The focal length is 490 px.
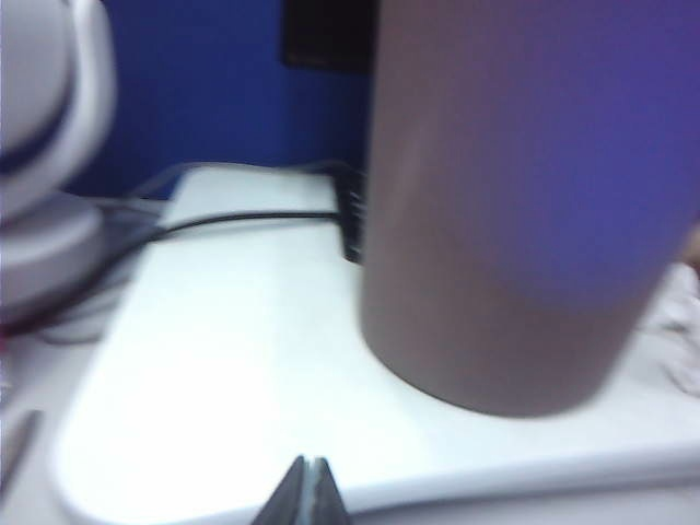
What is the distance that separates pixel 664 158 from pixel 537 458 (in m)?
0.148

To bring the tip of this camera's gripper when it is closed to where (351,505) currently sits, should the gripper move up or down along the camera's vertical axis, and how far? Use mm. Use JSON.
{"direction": "down", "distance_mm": 68}

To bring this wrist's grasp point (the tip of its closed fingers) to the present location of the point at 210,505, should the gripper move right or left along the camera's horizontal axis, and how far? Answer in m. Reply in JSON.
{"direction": "left", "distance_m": 0.051}

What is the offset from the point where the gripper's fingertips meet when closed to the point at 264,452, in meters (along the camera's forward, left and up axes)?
(0.131, 0.034, -0.048)

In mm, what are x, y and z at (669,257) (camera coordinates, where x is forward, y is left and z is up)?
(236, -147, 3)

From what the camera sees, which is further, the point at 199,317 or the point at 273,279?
the point at 273,279

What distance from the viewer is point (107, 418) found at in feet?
0.767

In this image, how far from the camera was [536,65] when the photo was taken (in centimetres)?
18.4

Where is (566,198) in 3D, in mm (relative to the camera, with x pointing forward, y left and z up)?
(201, -83, 26)

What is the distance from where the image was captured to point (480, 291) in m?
0.231

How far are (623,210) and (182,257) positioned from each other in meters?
0.305

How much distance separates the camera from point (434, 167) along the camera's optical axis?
0.218 meters

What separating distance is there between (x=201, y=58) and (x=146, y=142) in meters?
0.122

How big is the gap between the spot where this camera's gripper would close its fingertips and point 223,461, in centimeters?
14.4

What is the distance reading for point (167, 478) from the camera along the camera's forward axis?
0.209 metres

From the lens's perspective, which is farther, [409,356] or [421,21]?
[409,356]

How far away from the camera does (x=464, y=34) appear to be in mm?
189

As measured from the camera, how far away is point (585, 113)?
7.24 inches

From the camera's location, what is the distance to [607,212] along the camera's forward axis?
20.4 centimetres

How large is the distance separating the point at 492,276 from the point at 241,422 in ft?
0.453

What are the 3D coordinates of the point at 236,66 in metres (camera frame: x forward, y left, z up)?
(0.568, 0.139, 0.225)

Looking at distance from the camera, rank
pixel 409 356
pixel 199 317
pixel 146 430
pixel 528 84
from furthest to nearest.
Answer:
pixel 199 317 > pixel 409 356 > pixel 146 430 > pixel 528 84

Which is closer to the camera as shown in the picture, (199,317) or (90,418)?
(90,418)

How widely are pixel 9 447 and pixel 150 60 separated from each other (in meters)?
0.433

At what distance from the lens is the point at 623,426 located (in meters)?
0.268

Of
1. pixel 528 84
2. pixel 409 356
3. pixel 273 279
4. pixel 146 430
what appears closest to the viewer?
pixel 528 84

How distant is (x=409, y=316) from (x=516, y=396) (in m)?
0.070
